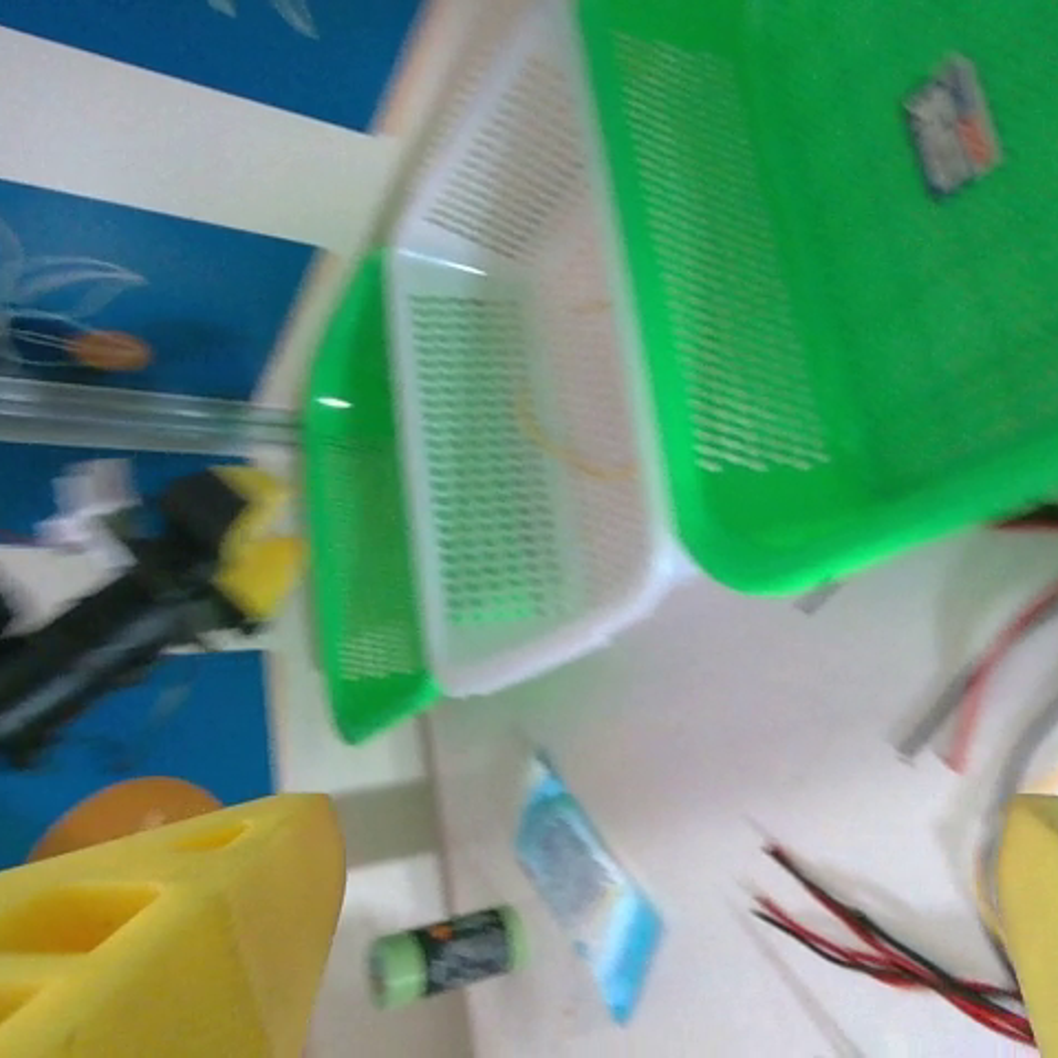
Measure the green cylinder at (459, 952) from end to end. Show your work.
Physical size ≈ 11.3 cm
Endpoints: (370, 977), (521, 936)
Size in pixels = sqrt((521 - 370)^2 + (977 - 936)^2) = 156 px
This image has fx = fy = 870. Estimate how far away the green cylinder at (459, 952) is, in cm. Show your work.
Depth = focal length * physical size / size in pixels = 870 * 11.3 / 156 = 63.0 cm
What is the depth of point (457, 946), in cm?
64.0
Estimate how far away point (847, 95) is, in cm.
41.9
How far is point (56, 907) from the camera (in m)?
0.072
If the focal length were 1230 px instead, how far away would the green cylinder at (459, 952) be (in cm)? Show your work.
Depth = focal length * physical size / size in pixels = 1230 * 11.3 / 156 = 89.1 cm
